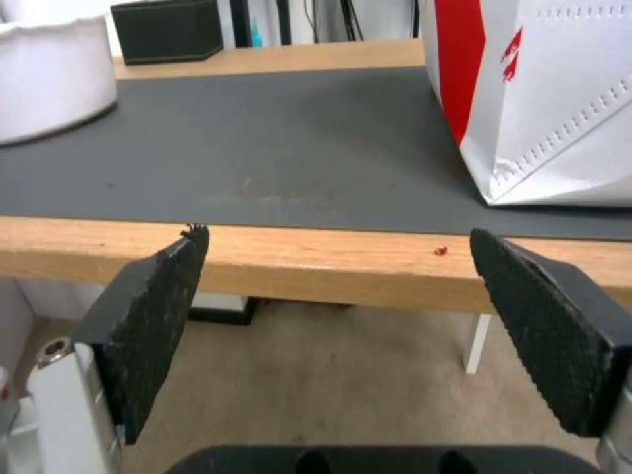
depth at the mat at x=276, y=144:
0.355 m
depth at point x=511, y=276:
0.101 m
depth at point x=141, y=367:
0.082 m
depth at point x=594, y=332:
0.072 m
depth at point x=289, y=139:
0.361 m
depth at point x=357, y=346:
1.180 m
